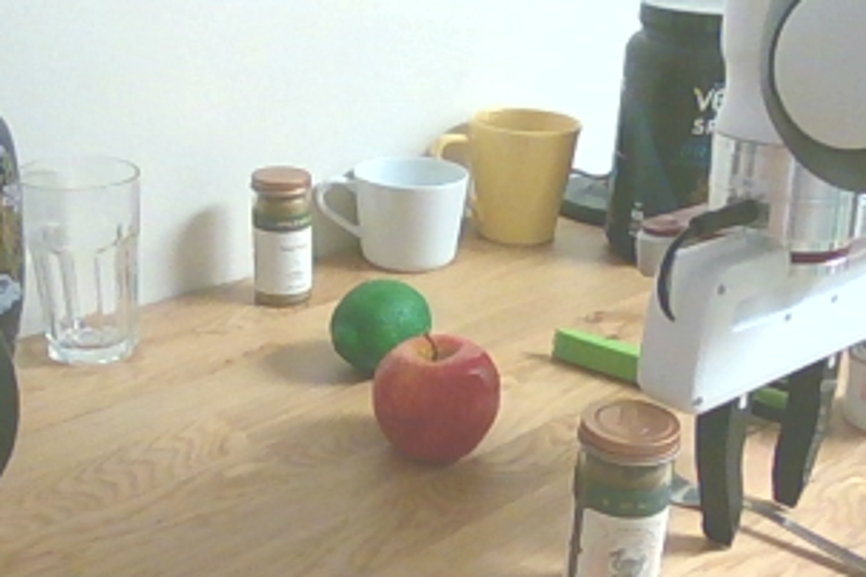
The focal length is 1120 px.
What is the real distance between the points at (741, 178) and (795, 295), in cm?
7.2
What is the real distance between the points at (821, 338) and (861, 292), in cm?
4.0
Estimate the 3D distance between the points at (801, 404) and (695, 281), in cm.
16.4
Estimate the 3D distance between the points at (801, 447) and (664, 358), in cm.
16.1
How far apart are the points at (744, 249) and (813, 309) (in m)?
0.079
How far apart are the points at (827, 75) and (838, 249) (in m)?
0.171
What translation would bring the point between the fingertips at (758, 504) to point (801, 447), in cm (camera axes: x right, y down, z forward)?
2.7, -3.2, 0.7
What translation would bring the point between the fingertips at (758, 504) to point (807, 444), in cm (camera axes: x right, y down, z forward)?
2.9, -3.4, 0.4
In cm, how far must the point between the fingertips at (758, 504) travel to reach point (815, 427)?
5.5
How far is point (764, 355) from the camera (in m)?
0.571
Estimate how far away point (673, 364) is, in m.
0.540
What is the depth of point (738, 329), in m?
0.550
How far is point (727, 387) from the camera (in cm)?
55.9
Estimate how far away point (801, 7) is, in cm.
41.9
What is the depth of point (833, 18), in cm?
40.8
